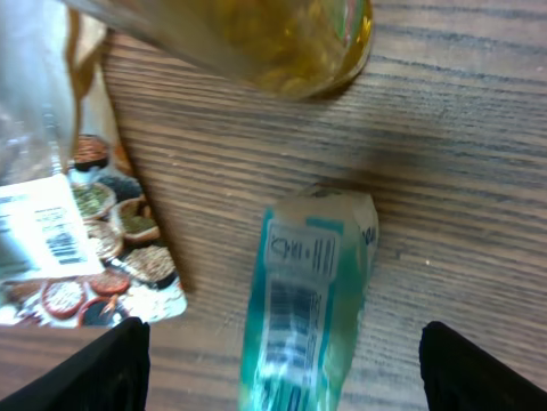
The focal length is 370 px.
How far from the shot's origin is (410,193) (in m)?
0.129

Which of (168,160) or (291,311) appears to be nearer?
(291,311)

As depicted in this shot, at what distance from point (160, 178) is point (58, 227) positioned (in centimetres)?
4.2

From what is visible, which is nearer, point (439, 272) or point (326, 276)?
point (326, 276)

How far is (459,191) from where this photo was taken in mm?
124

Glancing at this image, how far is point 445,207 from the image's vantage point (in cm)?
12.6

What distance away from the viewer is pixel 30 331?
19.9 cm

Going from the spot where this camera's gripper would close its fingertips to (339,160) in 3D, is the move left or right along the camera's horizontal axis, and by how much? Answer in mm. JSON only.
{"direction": "right", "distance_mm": 19}

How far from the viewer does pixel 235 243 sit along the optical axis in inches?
6.05

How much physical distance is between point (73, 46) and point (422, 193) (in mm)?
141

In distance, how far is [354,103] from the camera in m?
0.130

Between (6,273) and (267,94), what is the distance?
0.404 ft

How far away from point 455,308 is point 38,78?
0.176 meters

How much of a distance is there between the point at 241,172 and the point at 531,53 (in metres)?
0.107

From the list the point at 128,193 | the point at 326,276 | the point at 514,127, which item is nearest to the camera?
the point at 326,276

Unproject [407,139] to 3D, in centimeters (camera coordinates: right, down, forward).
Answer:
(4.7, -2.3, 12.7)

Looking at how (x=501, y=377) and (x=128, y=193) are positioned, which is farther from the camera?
(x=128, y=193)

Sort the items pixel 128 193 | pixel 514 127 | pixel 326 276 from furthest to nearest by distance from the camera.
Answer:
pixel 128 193
pixel 514 127
pixel 326 276

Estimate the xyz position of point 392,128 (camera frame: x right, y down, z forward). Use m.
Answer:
(0.042, -0.027, 0.128)

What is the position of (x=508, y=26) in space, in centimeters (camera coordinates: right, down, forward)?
(7.5, -5.7, 11.2)

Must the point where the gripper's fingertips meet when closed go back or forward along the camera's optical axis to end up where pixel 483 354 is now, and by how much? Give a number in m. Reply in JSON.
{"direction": "back", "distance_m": 0.023}

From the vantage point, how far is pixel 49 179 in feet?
0.446

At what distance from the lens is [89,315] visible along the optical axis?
15.7cm

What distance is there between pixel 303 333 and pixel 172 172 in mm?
93

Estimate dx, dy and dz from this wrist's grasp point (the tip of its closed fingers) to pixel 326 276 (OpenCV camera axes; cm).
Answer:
(0.8, -1.6, -0.1)

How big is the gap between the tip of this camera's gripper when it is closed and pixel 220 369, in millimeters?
85

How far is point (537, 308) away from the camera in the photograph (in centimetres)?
12.2
